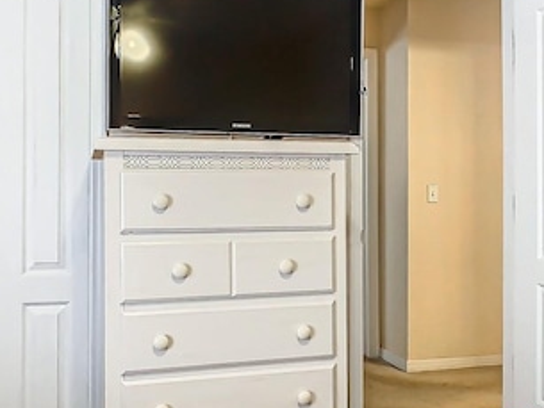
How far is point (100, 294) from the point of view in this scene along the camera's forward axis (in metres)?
2.05

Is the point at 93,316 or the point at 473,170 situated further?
the point at 473,170

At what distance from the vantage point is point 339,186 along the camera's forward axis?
2.18m

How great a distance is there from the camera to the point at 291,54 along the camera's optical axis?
8.15ft

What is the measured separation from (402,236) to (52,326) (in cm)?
274

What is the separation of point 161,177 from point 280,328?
0.61 metres

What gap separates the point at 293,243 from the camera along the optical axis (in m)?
2.11

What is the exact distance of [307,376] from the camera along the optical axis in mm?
2131

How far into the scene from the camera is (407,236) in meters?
4.49

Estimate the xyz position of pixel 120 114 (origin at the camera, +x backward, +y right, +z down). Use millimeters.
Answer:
(-2277, -538, -315)

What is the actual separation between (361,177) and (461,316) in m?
2.14

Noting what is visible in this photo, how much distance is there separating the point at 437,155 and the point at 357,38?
85.0 inches

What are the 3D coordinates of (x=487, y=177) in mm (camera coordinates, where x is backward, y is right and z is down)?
(-4711, 1482, -186)

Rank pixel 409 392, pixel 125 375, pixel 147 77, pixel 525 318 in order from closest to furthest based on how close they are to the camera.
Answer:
1. pixel 125 375
2. pixel 147 77
3. pixel 525 318
4. pixel 409 392

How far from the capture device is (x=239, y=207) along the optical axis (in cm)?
205

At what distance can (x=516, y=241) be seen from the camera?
9.87 ft

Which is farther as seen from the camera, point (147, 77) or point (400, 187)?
point (400, 187)

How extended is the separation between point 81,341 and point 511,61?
7.34 feet

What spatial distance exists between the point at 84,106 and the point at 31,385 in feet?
3.54

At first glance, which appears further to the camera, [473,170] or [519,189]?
[473,170]

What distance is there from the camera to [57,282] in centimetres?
243

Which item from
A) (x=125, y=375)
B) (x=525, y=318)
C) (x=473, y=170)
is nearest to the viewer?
(x=125, y=375)

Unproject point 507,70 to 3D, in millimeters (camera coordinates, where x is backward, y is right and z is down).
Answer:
(-3120, 1069, -614)
